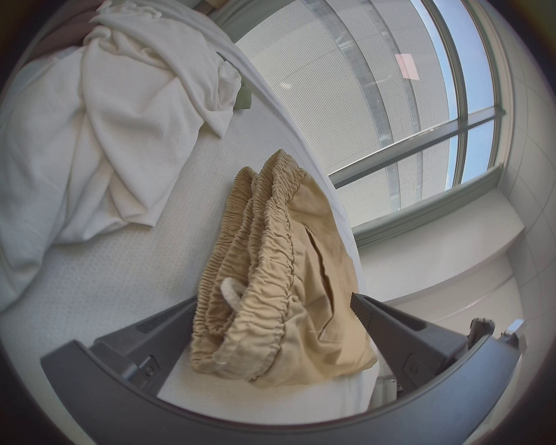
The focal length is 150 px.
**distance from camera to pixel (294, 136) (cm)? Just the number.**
48.3

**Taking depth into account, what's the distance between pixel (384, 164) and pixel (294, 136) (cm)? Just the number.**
109.6

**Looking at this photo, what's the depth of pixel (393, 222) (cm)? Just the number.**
147.1

